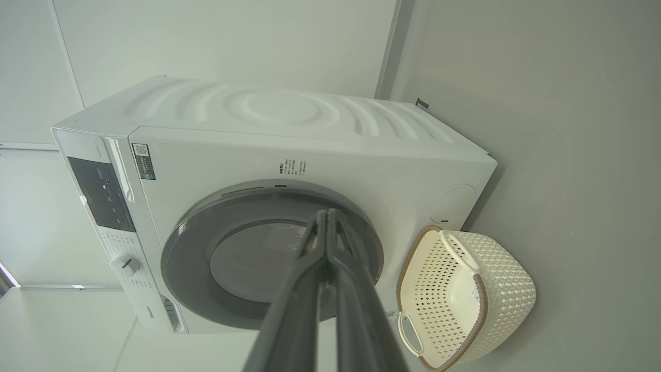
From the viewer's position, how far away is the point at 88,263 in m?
1.220

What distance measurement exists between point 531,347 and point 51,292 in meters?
1.977

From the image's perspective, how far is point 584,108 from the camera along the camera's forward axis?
0.395 m

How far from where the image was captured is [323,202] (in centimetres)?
44.9

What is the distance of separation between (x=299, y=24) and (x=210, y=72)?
366 millimetres

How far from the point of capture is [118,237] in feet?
1.527

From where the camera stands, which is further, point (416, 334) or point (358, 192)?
point (416, 334)

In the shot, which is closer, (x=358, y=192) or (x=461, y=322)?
(x=358, y=192)

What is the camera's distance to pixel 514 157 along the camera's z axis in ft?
1.699

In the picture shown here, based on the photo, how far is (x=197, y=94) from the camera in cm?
56.0

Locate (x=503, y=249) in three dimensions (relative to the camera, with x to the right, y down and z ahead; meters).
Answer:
(0.358, 0.133, 0.518)

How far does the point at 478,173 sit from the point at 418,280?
1.060 ft

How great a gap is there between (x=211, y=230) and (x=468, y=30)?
80.1 cm

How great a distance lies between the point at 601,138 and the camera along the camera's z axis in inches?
14.55

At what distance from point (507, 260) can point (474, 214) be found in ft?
0.490

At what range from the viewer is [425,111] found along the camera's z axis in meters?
0.846

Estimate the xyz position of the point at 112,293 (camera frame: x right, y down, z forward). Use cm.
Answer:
(-117.0, 57.8, 132.1)

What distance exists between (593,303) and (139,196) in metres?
0.745

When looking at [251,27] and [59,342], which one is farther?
[59,342]

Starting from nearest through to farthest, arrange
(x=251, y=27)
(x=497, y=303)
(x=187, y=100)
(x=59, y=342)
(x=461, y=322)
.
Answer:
(x=497, y=303), (x=187, y=100), (x=461, y=322), (x=251, y=27), (x=59, y=342)

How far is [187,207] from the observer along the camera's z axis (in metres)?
0.455

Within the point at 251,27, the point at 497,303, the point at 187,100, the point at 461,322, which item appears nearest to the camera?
the point at 497,303

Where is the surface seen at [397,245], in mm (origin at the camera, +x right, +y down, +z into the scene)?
(165, 145, 615)
